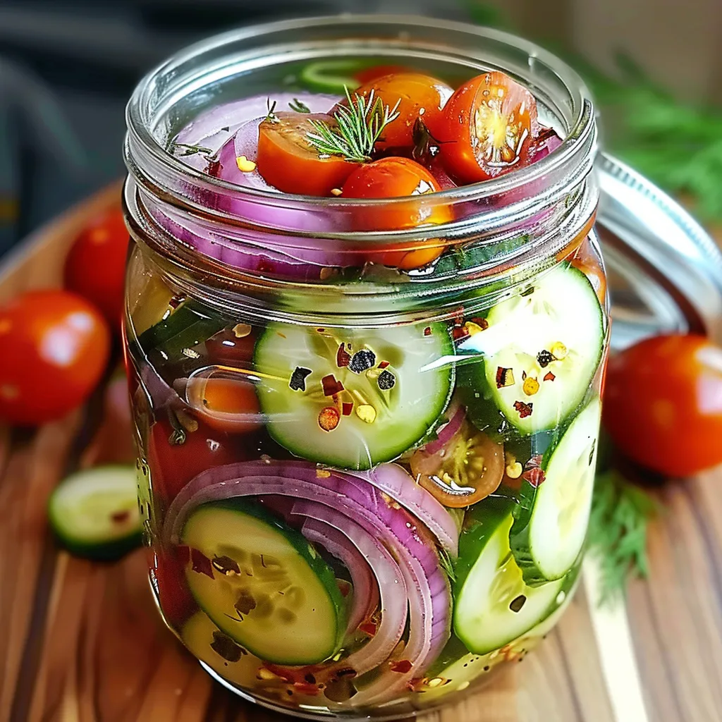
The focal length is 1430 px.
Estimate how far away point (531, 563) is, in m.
0.26
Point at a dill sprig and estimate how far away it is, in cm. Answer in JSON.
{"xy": [619, 533], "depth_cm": 31.9}
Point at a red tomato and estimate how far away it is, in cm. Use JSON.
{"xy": [100, 264], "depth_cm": 37.9}
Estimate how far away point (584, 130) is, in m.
0.24
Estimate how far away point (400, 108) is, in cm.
25.4
